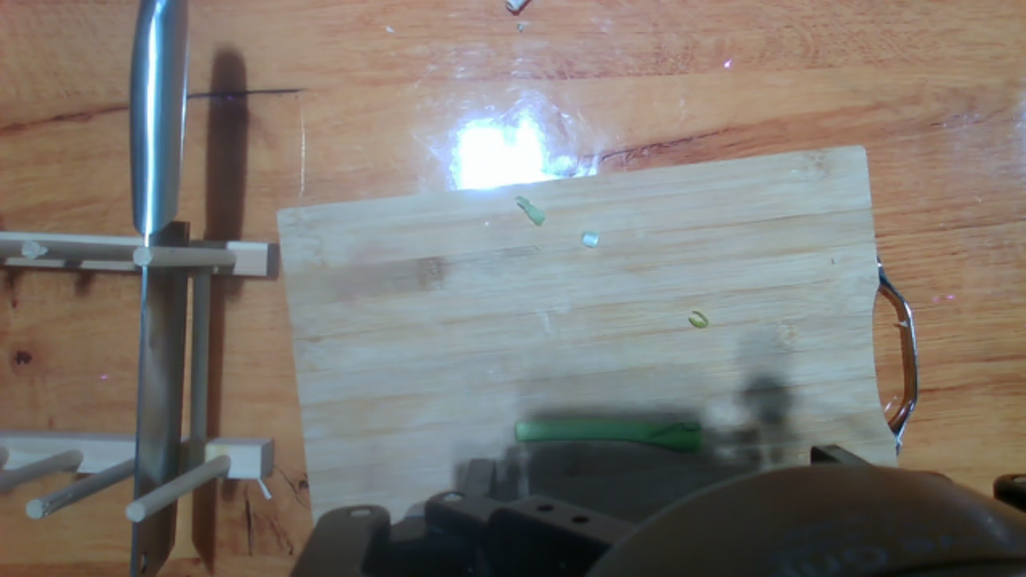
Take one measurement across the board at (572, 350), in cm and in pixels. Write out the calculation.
Actual size ≈ 32.4 cm
Edge pixels: (299, 381), (871, 317)
Apparent size = √((871 - 299)² + (381 - 317)²) = 576 px
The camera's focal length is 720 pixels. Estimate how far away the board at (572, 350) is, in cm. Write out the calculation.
Depth = focal length × actual size / apparent size = 720 × 32.4 / 576 = 40.5 cm
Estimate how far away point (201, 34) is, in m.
0.423
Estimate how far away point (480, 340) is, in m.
0.410
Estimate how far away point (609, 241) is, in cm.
40.8
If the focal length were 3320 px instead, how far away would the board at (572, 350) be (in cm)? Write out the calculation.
Depth = focal length × actual size / apparent size = 3320 × 32.4 / 576 = 186.8 cm
